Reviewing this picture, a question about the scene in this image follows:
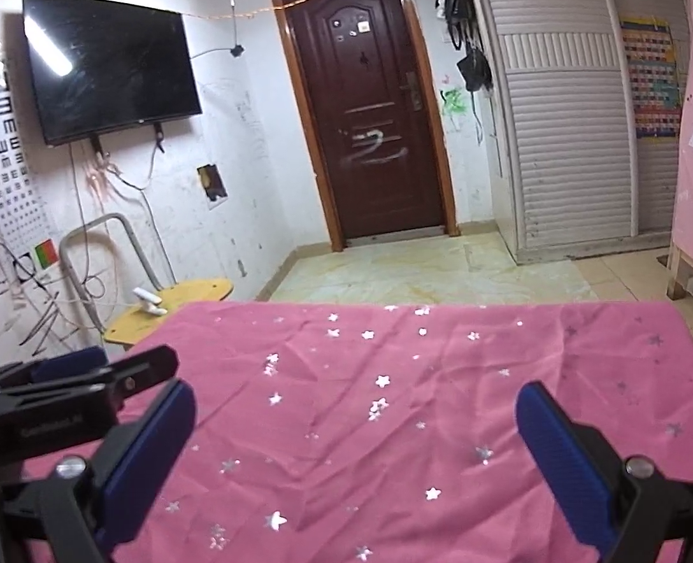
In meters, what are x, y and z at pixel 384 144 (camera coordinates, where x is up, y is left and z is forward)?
(0.933, -0.255, 2.552)

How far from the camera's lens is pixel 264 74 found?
2.391 m

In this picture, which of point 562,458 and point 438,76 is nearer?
point 562,458

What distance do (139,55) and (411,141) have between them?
1.805 meters

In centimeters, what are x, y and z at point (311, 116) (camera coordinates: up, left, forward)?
(112.1, 24.0, 250.9)

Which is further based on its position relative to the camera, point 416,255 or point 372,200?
point 372,200

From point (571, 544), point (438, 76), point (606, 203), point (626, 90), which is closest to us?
point (571, 544)

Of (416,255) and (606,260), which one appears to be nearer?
(606,260)

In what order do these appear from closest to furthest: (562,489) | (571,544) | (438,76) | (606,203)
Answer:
(562,489), (571,544), (606,203), (438,76)

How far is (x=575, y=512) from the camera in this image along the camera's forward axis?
67 millimetres

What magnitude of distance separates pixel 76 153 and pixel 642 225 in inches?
108.11

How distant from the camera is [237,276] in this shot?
2.088 metres

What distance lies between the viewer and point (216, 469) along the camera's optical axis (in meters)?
0.241

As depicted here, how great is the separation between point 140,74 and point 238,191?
100.0 centimetres

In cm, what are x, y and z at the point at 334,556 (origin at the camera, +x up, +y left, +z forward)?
(-14.4, 0.7, 16.9)

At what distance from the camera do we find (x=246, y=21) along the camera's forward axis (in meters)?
2.222

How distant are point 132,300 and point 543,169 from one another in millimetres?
1969

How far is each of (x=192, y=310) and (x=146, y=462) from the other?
0.460 m

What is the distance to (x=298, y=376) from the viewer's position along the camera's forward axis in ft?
1.069

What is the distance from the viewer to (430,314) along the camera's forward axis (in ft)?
1.207

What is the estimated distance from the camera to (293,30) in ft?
7.471

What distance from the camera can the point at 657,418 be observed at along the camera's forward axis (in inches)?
7.13

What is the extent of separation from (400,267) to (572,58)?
1572 mm
